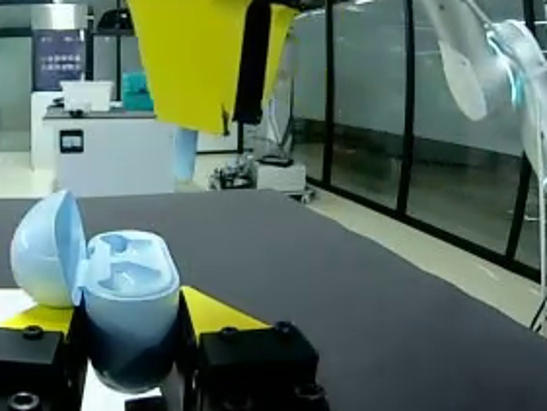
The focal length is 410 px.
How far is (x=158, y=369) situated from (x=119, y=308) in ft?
0.084

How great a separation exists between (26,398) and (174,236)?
464 millimetres

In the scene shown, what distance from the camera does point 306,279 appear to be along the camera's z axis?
1.419ft

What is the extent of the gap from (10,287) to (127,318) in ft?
1.021

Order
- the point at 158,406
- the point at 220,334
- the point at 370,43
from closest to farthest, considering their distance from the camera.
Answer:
the point at 220,334, the point at 158,406, the point at 370,43

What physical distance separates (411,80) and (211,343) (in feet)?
9.955

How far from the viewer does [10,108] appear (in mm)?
3726

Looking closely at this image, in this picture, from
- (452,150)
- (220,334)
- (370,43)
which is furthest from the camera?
(370,43)

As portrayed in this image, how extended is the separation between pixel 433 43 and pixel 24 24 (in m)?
4.121

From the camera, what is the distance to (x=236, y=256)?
0.478 m

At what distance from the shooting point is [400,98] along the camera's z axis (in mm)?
2913

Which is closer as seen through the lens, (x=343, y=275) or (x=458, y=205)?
(x=343, y=275)

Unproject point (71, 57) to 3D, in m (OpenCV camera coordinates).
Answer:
(-1.969, -1.463, 3.507)

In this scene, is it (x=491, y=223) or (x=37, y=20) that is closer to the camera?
(x=491, y=223)

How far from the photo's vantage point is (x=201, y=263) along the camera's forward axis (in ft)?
1.473

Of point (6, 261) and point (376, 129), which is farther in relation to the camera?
point (376, 129)

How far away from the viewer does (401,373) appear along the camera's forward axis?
27.6 cm

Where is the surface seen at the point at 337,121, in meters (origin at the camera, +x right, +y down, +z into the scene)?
(0.582, -0.704, 3.543)

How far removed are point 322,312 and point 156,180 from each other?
7.443 feet

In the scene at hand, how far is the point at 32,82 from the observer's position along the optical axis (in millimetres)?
3414

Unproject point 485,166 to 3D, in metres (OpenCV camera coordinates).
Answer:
(1.385, -0.178, 2.379)

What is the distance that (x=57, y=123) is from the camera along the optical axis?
2.114 meters

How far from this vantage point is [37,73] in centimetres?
338.7
